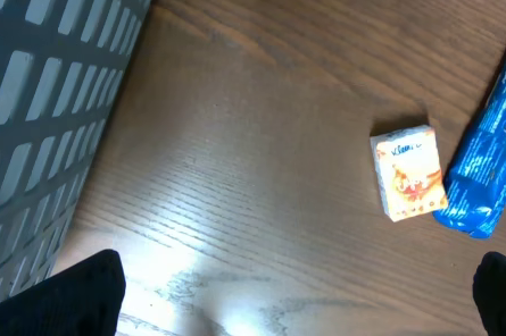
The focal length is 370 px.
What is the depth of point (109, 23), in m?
0.19
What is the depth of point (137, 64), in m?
0.31
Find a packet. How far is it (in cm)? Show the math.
Location: (404, 148)
Edges: (401, 131), (417, 214)
Size in pixels = sqrt((417 - 401)^2 + (214 - 131)^2) = 85 px
Real size ≈ 7.5 cm
Distance from the camera = focal length * real size / size in pixels = 370 * 7.5 / 85 = 32.6 cm
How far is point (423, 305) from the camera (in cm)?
36.3
